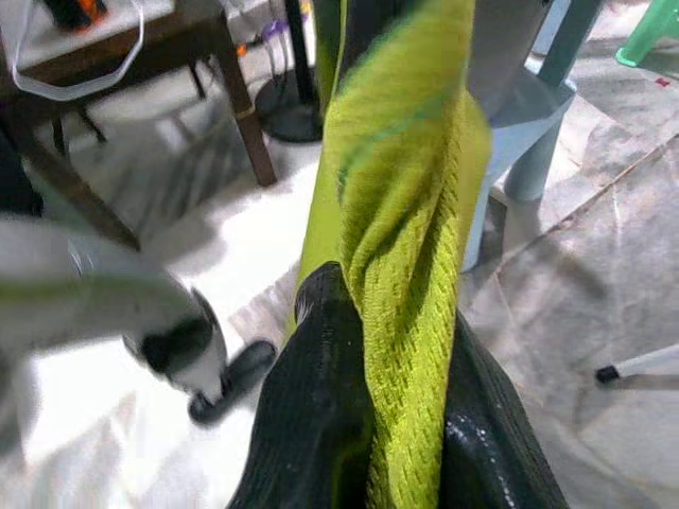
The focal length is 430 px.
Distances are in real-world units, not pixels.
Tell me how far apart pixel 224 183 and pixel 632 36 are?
3.747 ft

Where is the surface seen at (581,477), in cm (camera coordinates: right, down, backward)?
(39.4, 37.4, -70.8)

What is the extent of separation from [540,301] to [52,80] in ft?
3.06

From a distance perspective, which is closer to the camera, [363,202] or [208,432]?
[363,202]

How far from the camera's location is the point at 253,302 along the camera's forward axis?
35.03 inches

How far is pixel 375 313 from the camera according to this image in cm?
5.9

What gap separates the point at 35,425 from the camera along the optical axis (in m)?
0.81

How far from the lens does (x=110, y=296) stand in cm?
33.6

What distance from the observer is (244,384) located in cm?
77.4

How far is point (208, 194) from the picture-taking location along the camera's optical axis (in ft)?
3.42

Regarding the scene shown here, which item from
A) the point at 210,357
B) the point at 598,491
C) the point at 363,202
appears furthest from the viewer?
the point at 598,491

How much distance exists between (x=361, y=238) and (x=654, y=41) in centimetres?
141.3

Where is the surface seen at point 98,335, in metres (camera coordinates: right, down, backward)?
(-0.201, 0.068, -0.344)

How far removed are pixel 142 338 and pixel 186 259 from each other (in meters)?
0.57

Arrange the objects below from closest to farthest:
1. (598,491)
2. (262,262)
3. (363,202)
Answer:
(363,202)
(598,491)
(262,262)

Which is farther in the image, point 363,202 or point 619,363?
point 619,363

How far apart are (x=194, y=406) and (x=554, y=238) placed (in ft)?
2.64

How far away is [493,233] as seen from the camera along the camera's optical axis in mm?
941

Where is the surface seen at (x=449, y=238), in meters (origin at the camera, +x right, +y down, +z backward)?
(0.014, -0.002, -0.057)

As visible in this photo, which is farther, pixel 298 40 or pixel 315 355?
pixel 298 40

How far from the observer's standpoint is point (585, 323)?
0.83 meters

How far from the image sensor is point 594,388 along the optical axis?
77.3 centimetres

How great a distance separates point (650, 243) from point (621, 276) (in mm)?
111
